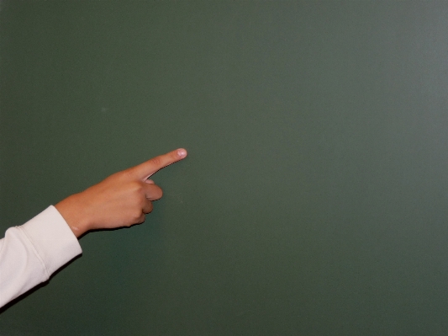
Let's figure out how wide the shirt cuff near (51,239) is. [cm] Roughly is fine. About 7 cm.
